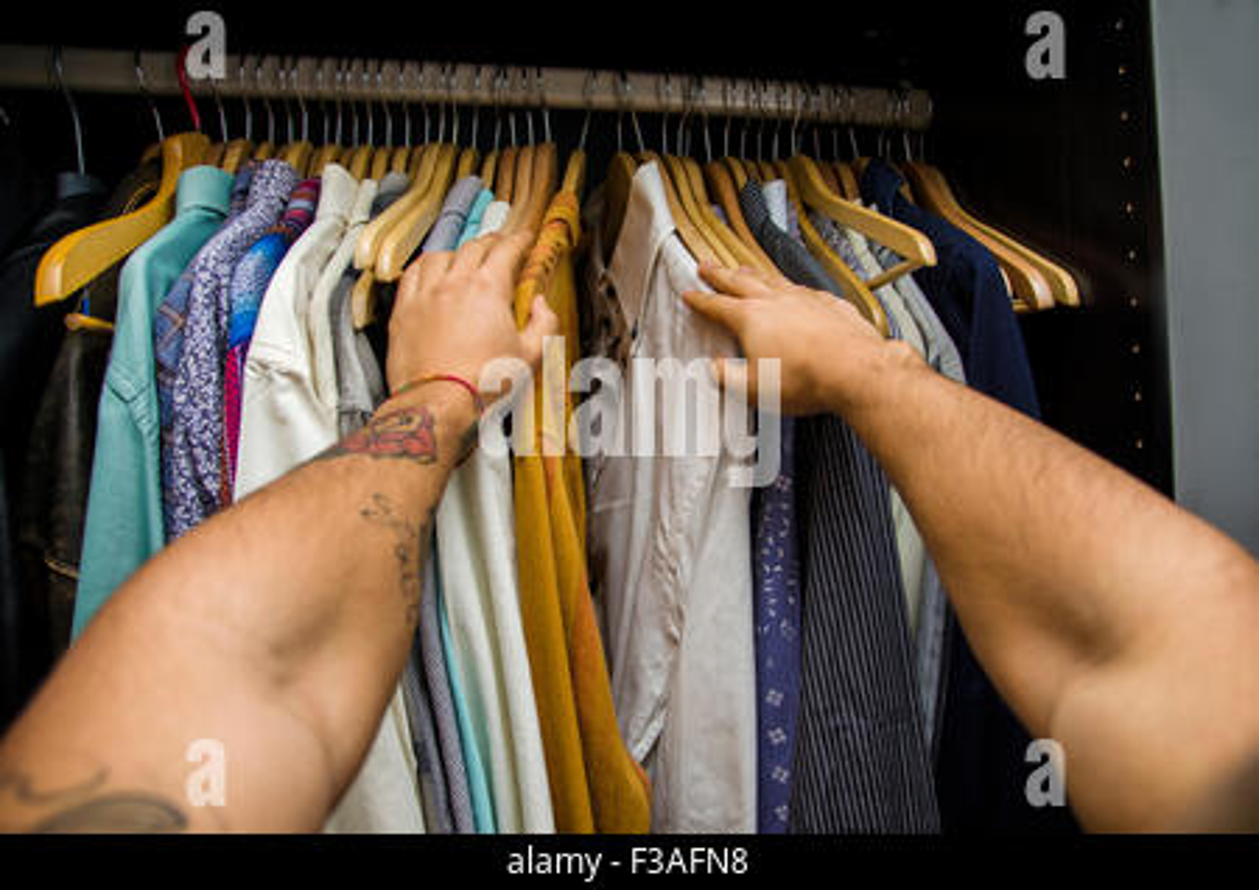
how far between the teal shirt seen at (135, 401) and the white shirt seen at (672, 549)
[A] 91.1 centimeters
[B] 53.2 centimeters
[B] 53.2 centimeters
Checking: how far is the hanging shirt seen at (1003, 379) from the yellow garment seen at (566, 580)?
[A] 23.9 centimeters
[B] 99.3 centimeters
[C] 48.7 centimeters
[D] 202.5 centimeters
[C] 48.7 centimeters
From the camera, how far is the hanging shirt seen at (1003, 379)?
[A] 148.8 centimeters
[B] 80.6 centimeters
[B] 80.6 centimeters
